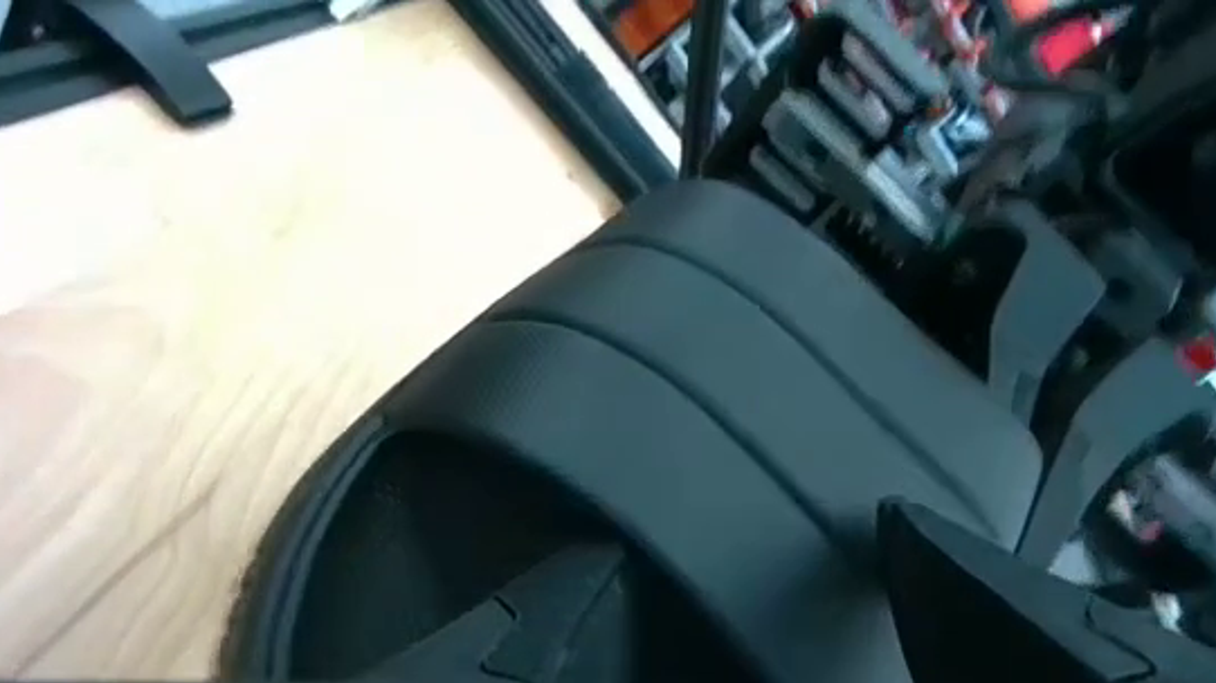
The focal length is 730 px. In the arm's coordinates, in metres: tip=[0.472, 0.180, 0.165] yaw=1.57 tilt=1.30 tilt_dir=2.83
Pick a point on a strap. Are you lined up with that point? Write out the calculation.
Strap: pixel (870, 486)
Going straight down, the gripper lands at: (760, 530)
Error right in the picture: about 0.008 m
Error up in the picture: about 0.006 m
Picture right, in the arm's axes = (cos(yaw), sin(yaw)) = (cos(1.57), sin(1.57)) = (0.001, 1.000)
Picture up, in the arm's axes = (-sin(yaw), cos(yaw)) = (-1.000, 0.001)
Move = error right * picture right + error up * picture up = 0.008 * (0.001, 1.000) + 0.006 * (-1.000, 0.001) = (-0.006, 0.008) m
New position = tip + move = (0.472, 0.180) + (-0.006, 0.008) = (0.466, 0.188) m
Length of the move = sqrt((-0.006)^2 + 0.008^2) = 0.010 m
Lined up (within 0.02 m)? 0.010 < 0.02, so yes
